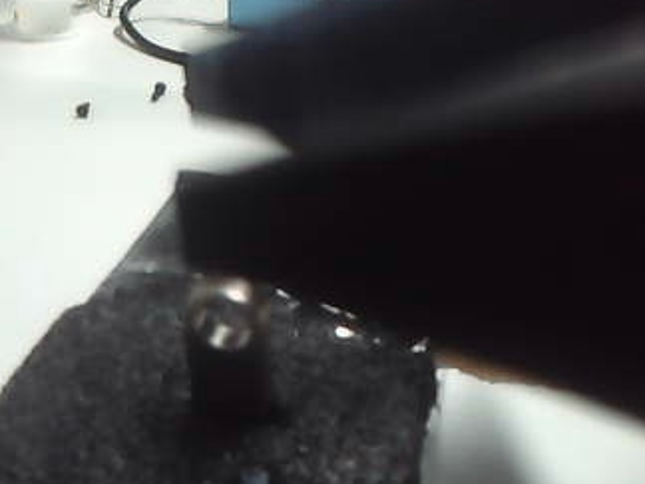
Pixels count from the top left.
Distance, pixel x=562, y=78 to pixel x=307, y=319 (centimeters)? No need to be exact. -> 10
What's the camera's distance to pixel x=90, y=208 (centimeters)? No need to be exact. -> 28
Compute the depth of pixel x=383, y=76 in camera coordinates. (in centimeters) No need to be exact. -> 12
Tell me if pixel x=546, y=255 is beyond 3.2 cm from the camera. Write 1 for yes and 0 for no. -> 1
If you measured from the camera, would pixel x=307, y=319 or pixel x=484, y=287 be closer? -> pixel x=484, y=287
Tell me the distance between the camera and pixel x=106, y=451. (in centimeters) No need to be exact. -> 13
how far away is pixel x=562, y=78 from the camera in this shot
(in centimeters) No need to be exact. -> 7
